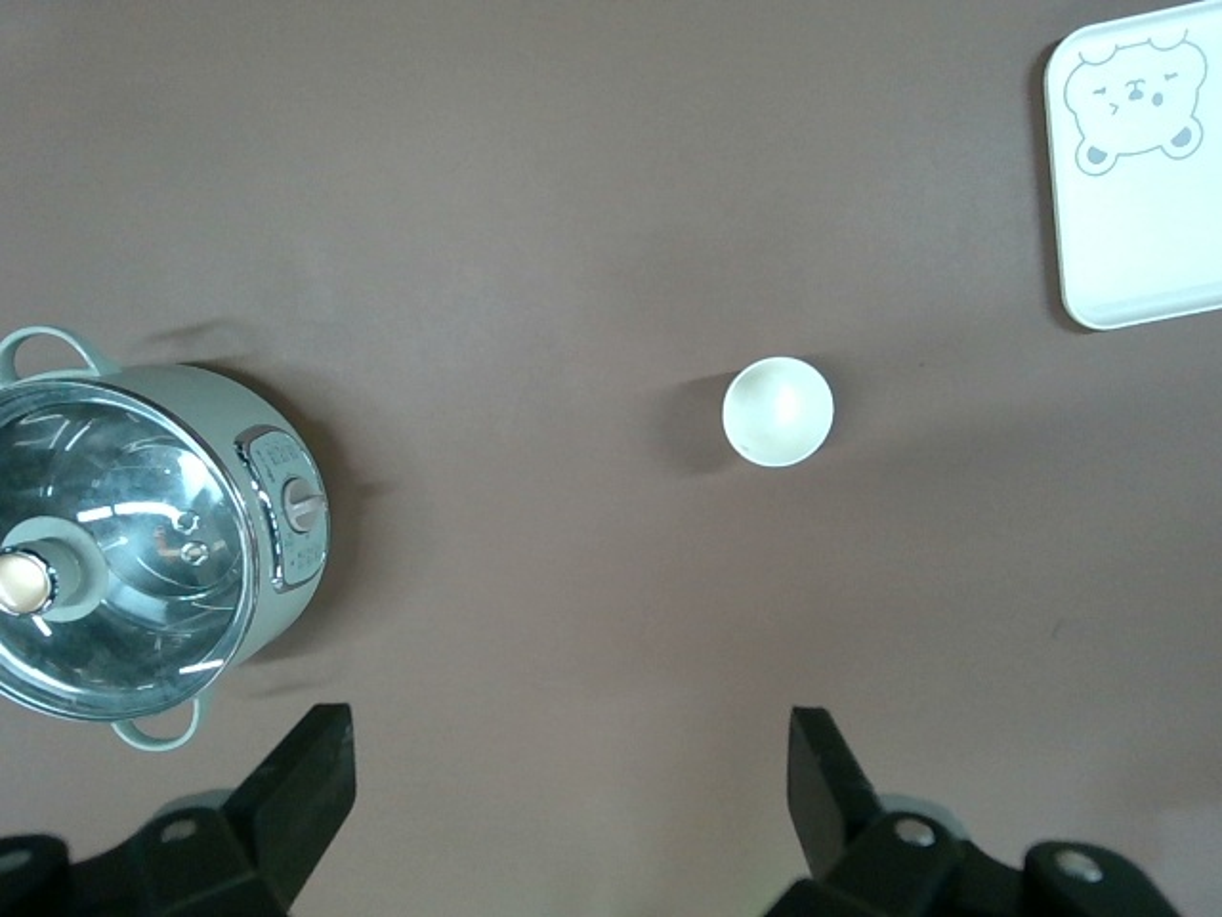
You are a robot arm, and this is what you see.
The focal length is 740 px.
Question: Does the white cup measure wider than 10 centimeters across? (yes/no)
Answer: No

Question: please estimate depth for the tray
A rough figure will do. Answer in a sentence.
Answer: The z-distance from the camera to the tray is 55 centimeters.

